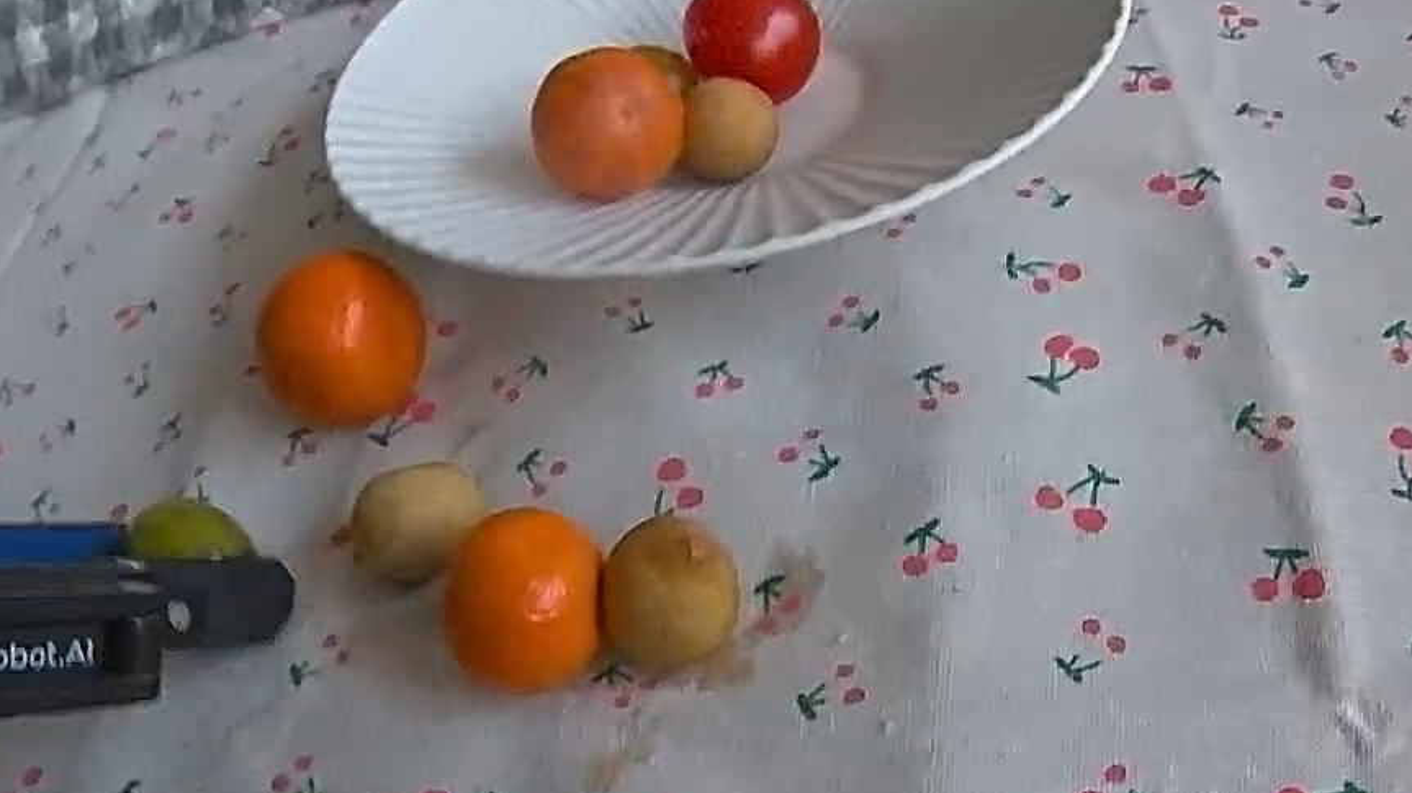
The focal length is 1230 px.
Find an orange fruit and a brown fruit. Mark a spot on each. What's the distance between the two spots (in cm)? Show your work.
Orange fruit: at (522, 579), depth ≈ 21.9 cm
Brown fruit: at (732, 129), depth ≈ 28.6 cm
Gap in the image plane ≈ 11.9 cm
Depth gap = 28.6 - 21.9 = 6.7 cm
Total distance = √(gap in the image plane² + depth gap²) = √(11.9² + 6.7²) = 13.7 cm
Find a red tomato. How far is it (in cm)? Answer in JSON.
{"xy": [750, 26], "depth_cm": 29.5}
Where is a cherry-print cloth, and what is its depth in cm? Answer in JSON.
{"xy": [1314, 499], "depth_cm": 19.7}
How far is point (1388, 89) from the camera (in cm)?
24.5
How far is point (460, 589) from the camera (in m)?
0.224
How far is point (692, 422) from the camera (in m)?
0.262
